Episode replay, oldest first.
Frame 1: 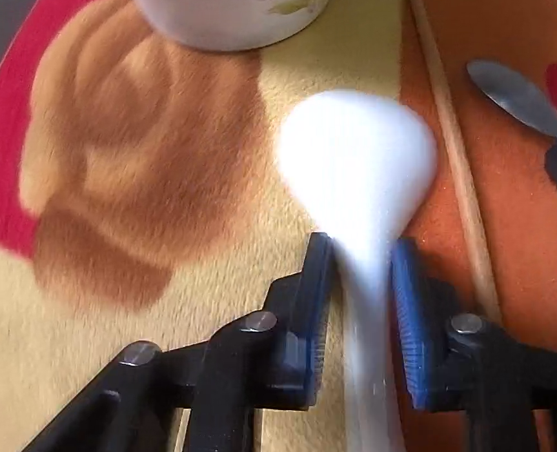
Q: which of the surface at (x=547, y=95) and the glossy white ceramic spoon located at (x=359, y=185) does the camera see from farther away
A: The surface at (x=547, y=95)
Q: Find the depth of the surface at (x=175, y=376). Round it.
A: 8 centimetres
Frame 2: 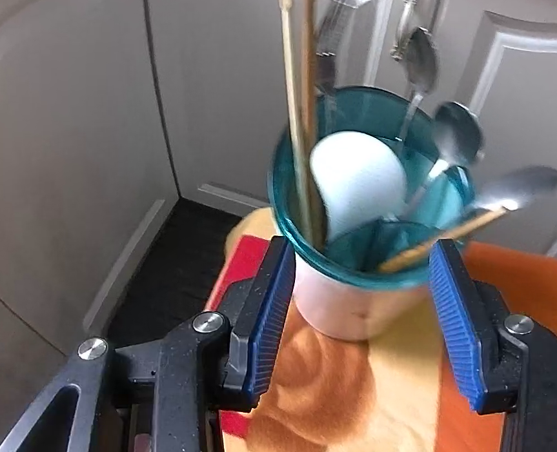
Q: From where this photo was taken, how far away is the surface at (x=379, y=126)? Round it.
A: 25 centimetres
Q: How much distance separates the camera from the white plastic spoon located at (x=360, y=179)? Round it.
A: 21 centimetres
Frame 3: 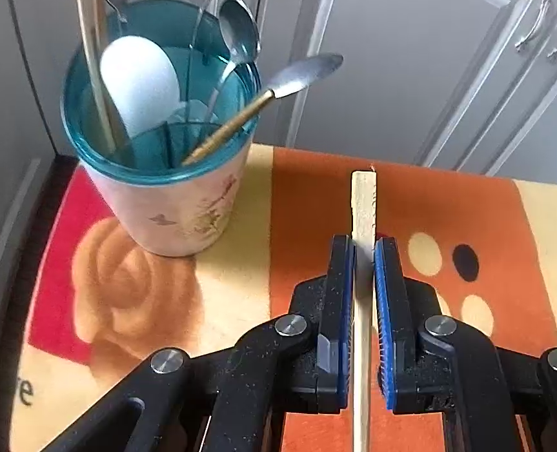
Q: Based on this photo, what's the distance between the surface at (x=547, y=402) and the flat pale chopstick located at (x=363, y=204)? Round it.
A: 8 centimetres
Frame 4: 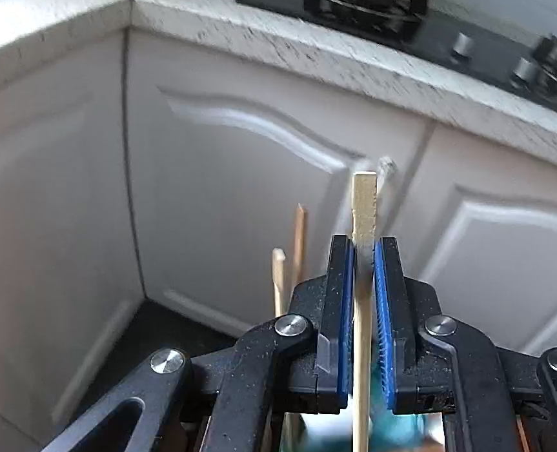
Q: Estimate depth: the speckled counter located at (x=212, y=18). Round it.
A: 43 centimetres
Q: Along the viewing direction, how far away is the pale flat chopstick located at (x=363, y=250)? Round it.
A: 12 centimetres
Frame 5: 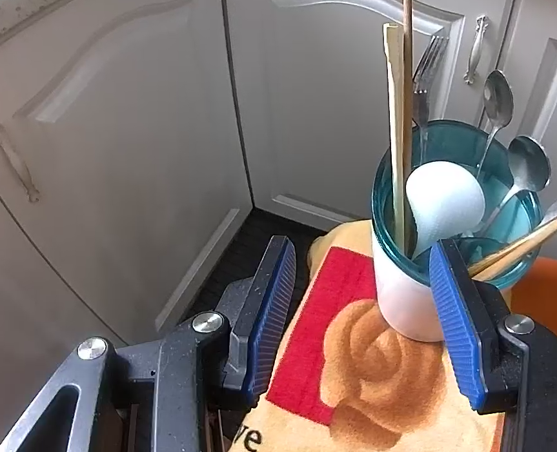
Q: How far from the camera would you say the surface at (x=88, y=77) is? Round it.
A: 42 centimetres
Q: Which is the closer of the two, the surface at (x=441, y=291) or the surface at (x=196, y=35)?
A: The surface at (x=441, y=291)
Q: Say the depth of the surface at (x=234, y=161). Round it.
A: 84 centimetres
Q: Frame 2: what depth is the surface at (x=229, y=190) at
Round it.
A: 86 centimetres
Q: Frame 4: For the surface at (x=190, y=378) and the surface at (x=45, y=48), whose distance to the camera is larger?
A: The surface at (x=45, y=48)
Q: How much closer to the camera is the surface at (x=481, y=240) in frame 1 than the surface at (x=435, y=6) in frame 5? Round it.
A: 31 centimetres
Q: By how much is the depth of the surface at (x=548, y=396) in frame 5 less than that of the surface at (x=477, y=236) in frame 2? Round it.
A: 65 centimetres
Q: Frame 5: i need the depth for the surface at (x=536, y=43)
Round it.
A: 40 centimetres
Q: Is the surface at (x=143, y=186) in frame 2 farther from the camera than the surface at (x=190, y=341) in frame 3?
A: Yes
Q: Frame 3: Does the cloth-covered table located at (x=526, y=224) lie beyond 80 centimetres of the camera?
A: No
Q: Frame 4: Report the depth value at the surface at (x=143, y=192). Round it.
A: 70 centimetres
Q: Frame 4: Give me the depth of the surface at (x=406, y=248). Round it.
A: 58 centimetres
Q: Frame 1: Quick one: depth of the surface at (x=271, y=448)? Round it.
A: 12 centimetres
